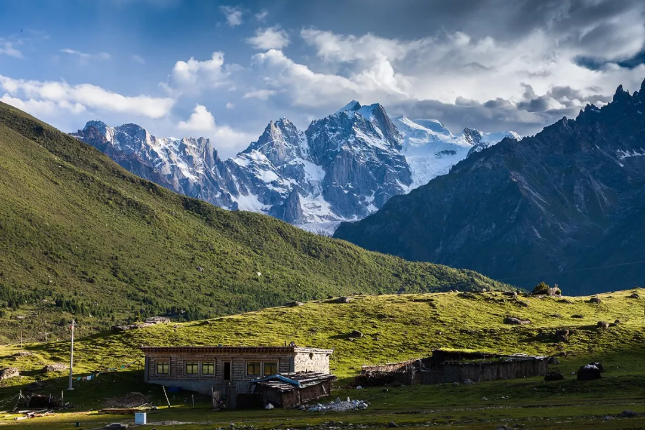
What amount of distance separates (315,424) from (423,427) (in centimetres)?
1009

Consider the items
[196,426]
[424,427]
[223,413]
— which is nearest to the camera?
[424,427]

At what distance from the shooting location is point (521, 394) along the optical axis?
64438 mm

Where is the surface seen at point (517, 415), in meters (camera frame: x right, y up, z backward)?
(13.37, -13.74, -49.84)

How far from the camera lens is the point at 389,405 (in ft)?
215

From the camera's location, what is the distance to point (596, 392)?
6197 centimetres

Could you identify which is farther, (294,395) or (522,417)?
(294,395)

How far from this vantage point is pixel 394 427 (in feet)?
156

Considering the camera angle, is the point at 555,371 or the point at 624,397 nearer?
the point at 624,397

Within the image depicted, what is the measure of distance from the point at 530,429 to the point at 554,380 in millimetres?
29917

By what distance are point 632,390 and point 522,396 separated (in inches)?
357

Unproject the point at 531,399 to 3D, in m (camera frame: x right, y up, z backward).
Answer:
(17.53, -15.48, -60.88)

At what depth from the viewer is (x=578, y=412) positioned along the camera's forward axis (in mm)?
48781

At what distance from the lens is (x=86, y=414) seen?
73688 millimetres

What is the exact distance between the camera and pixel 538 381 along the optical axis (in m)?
70.4

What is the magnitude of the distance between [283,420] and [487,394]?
21.1m

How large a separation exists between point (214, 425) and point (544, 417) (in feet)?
78.8

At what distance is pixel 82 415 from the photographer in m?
71.8

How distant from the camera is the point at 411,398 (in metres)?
69.4

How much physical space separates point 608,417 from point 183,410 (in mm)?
45153

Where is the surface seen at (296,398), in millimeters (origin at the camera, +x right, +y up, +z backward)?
(-2619, -18451, -73250)

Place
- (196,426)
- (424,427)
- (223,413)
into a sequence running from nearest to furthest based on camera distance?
1. (424,427)
2. (196,426)
3. (223,413)

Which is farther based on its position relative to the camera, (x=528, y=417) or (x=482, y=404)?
(x=482, y=404)
